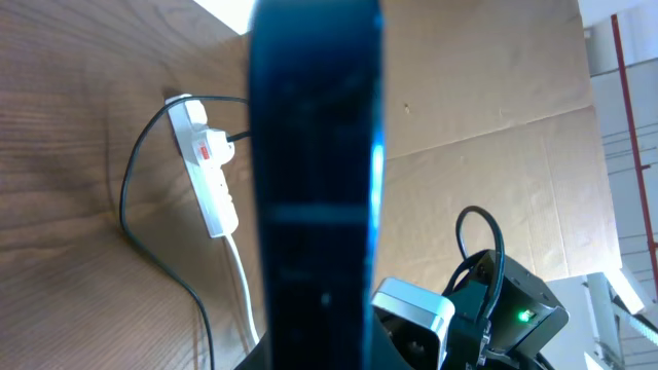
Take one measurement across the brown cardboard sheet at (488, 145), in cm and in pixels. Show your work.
True size ≈ 50.9 cm
Edge pixels: (387, 145), (600, 145)
Size in pixels = 600 − 387 = 213 px
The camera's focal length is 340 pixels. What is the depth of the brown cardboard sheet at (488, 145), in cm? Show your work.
Distance from the camera = focal length × true size ÷ size in pixels = 340 × 50.9 ÷ 213 = 81.2 cm
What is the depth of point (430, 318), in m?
0.169
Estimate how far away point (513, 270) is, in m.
0.248
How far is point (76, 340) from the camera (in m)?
0.256
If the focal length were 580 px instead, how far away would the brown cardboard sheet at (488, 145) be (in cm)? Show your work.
Distance from the camera = focal length × true size ÷ size in pixels = 580 × 50.9 ÷ 213 = 138.6 cm
